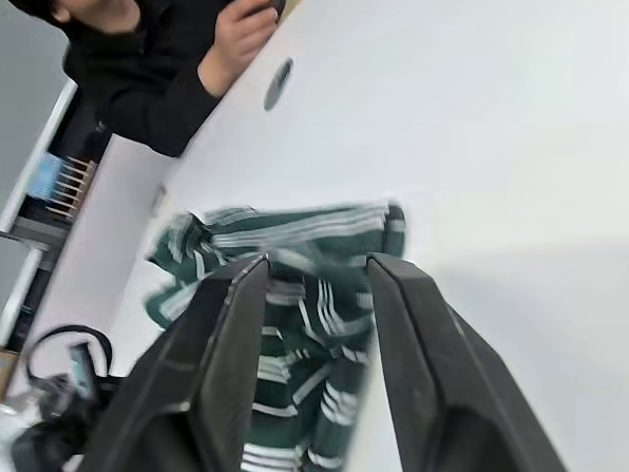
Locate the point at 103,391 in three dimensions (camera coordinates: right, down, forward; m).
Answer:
(-0.166, 0.122, 0.242)

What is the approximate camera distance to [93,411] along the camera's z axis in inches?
9.10

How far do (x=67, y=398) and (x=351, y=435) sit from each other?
0.238 metres

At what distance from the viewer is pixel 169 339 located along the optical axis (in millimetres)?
60

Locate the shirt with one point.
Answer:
(316, 306)

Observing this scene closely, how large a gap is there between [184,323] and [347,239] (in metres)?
0.120

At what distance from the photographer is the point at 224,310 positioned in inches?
2.55

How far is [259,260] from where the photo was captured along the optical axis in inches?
3.61

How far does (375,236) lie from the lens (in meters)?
0.168

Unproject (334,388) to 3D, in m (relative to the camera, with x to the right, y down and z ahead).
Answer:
(0.009, 0.073, 0.150)

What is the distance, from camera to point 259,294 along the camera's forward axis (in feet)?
0.279

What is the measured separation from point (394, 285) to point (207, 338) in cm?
4.1

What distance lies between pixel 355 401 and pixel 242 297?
10.3cm

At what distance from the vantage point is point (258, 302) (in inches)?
3.28

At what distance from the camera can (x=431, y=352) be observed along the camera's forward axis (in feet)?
0.188
